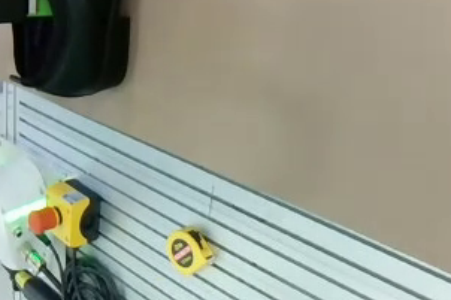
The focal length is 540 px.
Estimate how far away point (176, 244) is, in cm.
69.6
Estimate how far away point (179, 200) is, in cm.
70.6
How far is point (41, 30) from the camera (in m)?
0.456
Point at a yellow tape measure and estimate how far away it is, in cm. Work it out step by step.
Position in the image: (188, 248)
Opposite edges: (176, 232), (200, 268)
Size in the image = √((200 − 176)² + (268 − 232)²) = 43 px
Real size ≈ 5.5 cm
Depth = focal length × real size / size in the image = 540 × 5.5 / 43 = 69.1 cm
